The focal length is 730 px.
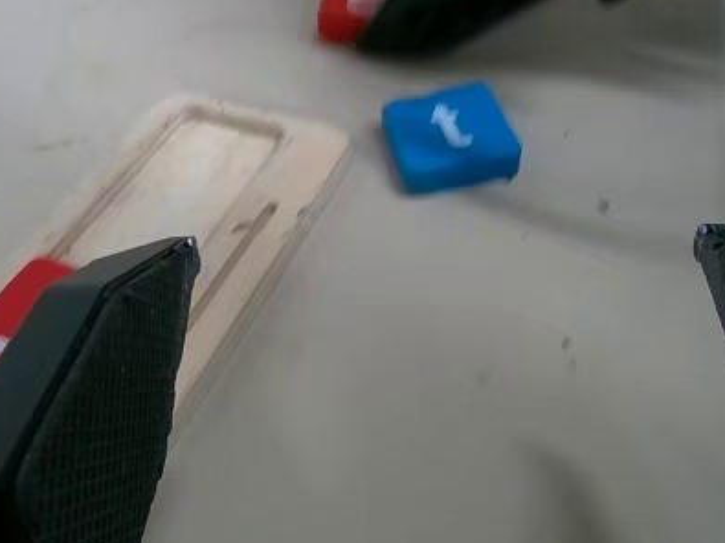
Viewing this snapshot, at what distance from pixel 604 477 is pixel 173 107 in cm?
15.1

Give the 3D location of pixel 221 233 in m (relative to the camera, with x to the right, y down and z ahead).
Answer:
(-0.034, -0.009, 0.177)

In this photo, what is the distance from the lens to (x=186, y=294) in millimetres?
102

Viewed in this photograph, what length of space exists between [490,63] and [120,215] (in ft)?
0.392

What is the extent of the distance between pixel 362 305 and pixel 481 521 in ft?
0.177

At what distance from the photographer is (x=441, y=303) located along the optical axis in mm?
164

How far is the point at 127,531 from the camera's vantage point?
7.9cm

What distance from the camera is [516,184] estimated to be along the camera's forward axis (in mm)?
187

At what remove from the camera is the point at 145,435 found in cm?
8.4

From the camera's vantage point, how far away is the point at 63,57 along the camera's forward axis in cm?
23.4

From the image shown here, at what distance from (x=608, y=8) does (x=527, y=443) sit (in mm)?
166

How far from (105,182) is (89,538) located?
138mm

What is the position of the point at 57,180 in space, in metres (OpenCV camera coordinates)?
(-0.082, -0.025, 0.196)

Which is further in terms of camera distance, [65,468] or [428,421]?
[428,421]

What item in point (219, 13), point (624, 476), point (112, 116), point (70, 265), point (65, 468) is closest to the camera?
point (65, 468)

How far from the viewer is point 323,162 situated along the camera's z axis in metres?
0.191

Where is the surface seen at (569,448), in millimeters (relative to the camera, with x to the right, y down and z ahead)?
(40, 34, 140)

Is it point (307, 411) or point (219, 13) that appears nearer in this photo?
point (307, 411)

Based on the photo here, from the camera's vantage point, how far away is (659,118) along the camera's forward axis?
7.96 inches

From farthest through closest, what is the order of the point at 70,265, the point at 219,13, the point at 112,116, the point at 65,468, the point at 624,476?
the point at 219,13 > the point at 112,116 > the point at 70,265 > the point at 624,476 > the point at 65,468

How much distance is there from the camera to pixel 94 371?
0.235ft

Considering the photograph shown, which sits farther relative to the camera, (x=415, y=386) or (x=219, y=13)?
(x=219, y=13)

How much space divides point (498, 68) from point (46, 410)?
0.186 m
